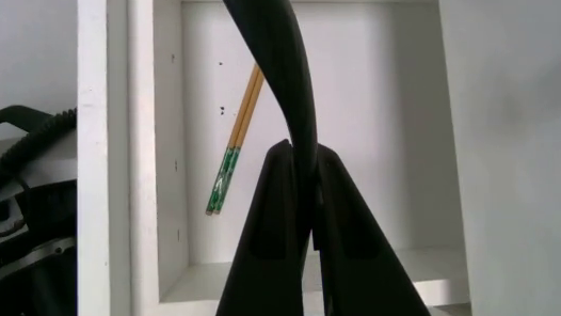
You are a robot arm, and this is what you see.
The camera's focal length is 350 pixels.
In camera coordinates, the spot at (240, 140) has a depth of 15 inches.
Seen from the camera, the spot at (197, 222) lies at a depth of 15 inches.
The distance between the lens and the spot at (534, 314) is 6 inches.
Of the spot at (175, 200) and the spot at (341, 129), the one in front from the camera's view is the spot at (175, 200).
The camera's distance to the spot at (499, 1) comes out to 7 inches.
The spot at (558, 11) sits 6 inches from the camera.
